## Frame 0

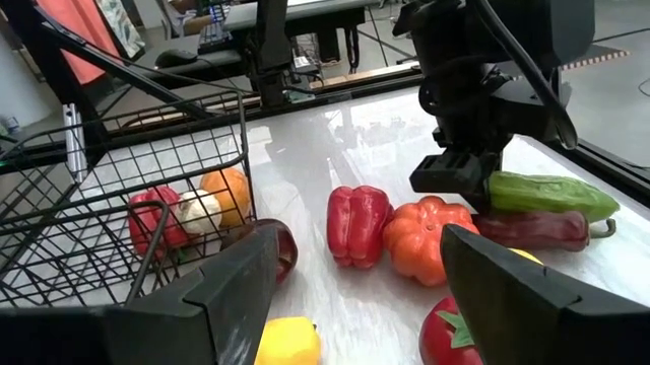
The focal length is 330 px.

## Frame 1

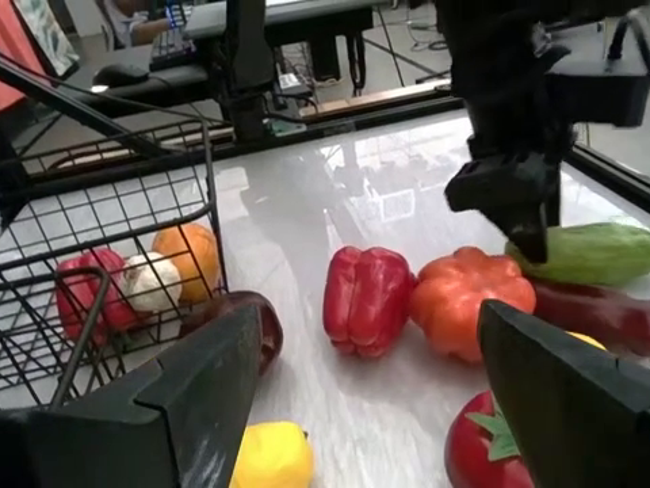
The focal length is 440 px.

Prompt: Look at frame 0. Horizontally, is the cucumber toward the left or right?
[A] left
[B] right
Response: [B]

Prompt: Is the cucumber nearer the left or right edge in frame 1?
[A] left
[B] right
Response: [B]

